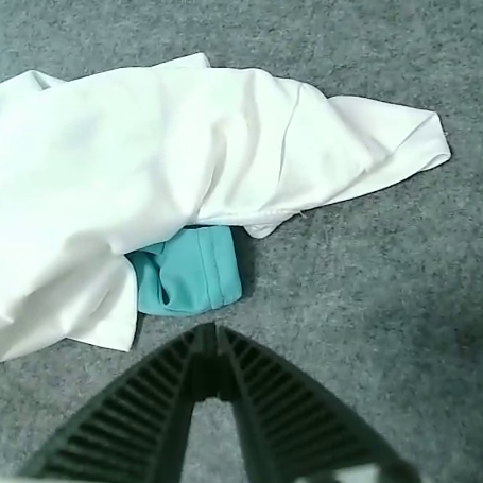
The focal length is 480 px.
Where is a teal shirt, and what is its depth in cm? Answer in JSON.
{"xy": [188, 271], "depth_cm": 25.3}
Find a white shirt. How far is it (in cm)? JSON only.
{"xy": [99, 180], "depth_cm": 24.4}
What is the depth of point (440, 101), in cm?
26.3
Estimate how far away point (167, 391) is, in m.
0.103
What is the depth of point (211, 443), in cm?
24.1
